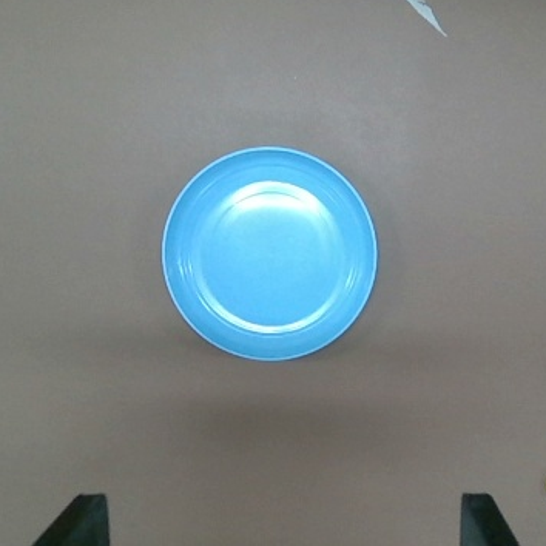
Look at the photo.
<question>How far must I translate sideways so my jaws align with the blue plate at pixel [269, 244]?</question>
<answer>I'd say 0.042 m left.</answer>
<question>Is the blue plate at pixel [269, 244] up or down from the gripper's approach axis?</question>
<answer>Go up.</answer>
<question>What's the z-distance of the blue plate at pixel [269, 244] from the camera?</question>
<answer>Close to 0.566 m.</answer>
